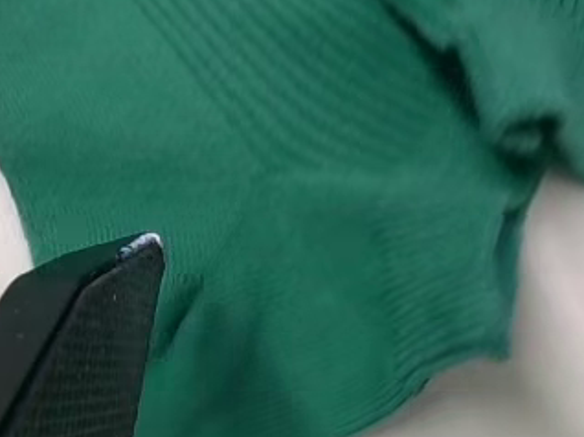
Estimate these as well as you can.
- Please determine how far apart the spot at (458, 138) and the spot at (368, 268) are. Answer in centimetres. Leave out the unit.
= 2.9
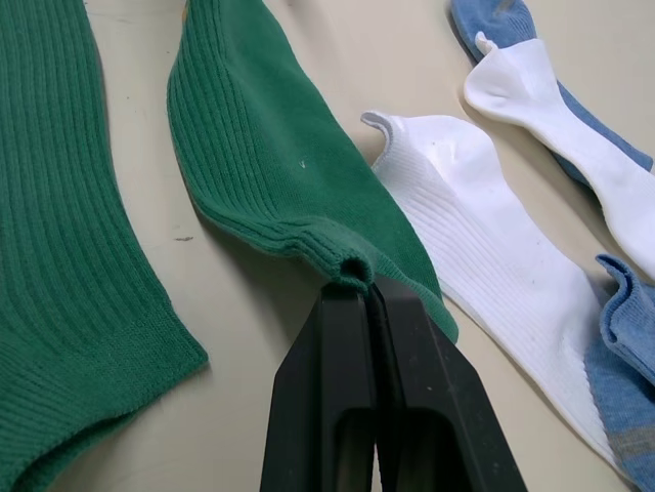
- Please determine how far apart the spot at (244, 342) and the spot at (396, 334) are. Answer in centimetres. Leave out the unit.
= 6.9
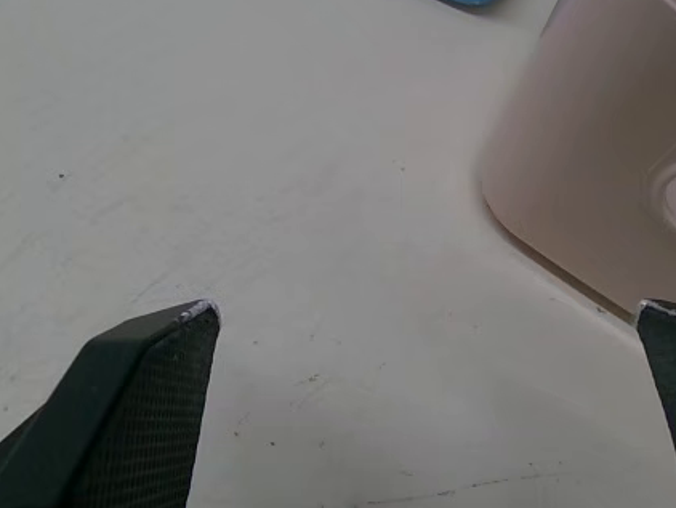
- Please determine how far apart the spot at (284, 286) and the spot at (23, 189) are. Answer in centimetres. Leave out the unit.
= 7.3
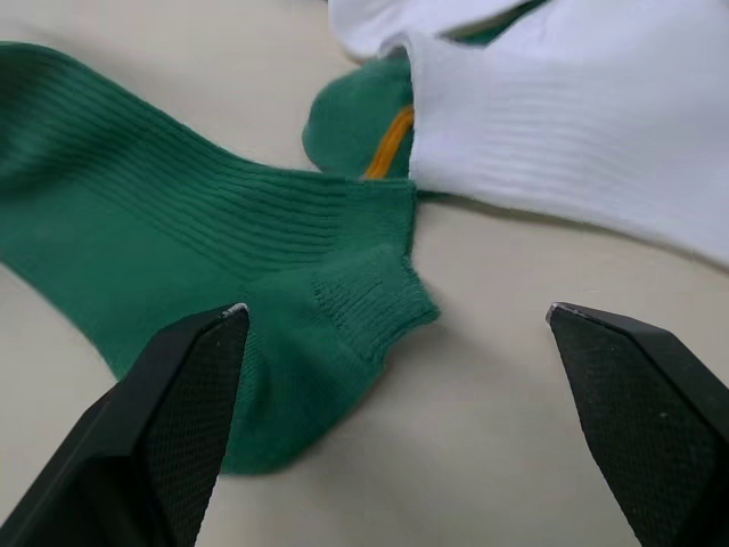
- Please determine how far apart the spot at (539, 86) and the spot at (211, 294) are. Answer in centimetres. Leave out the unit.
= 12.0
